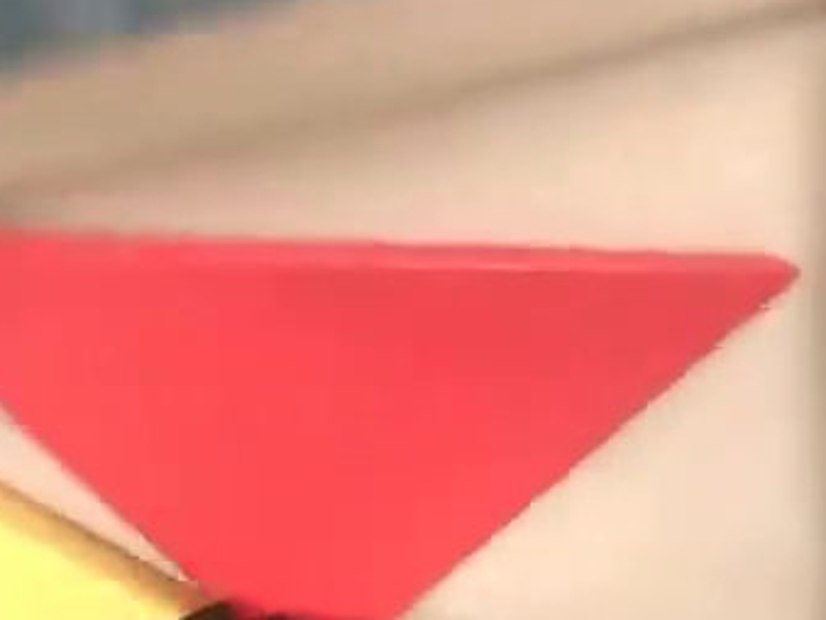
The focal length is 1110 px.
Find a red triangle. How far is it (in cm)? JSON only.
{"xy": [314, 421], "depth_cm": 12.1}
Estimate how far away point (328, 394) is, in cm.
12.0
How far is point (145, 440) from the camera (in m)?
0.121
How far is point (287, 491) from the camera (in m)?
0.124
